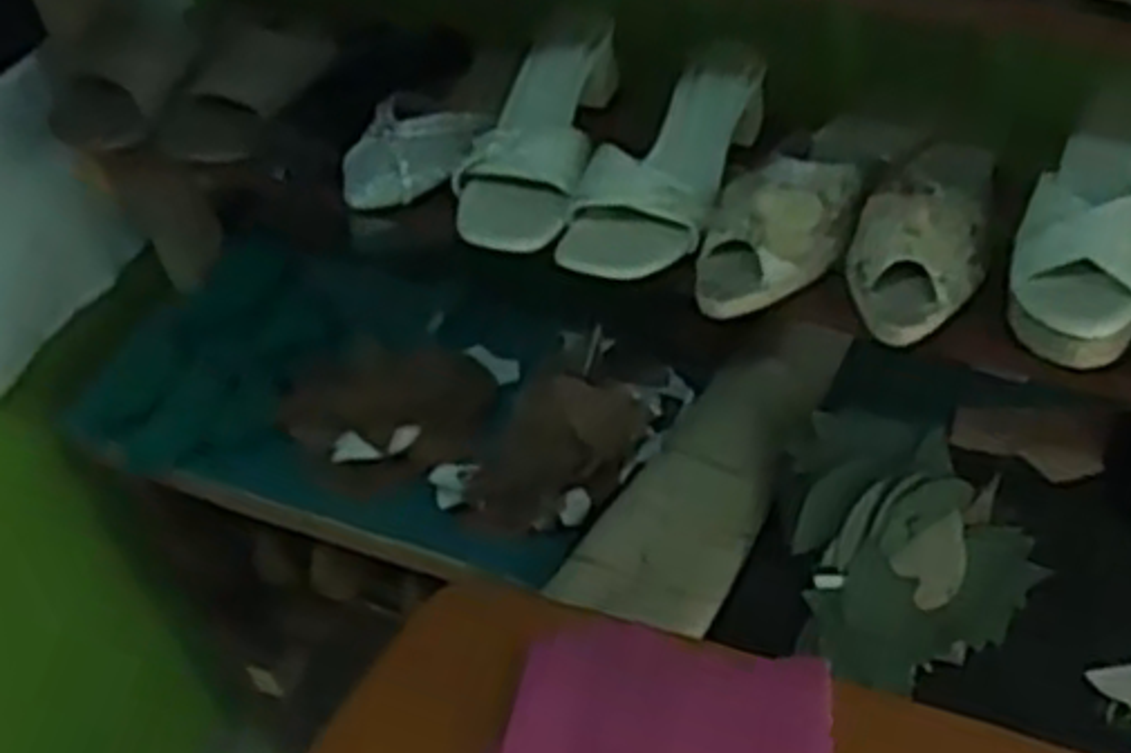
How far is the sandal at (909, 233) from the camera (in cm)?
94.1
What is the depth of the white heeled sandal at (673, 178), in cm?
100.1
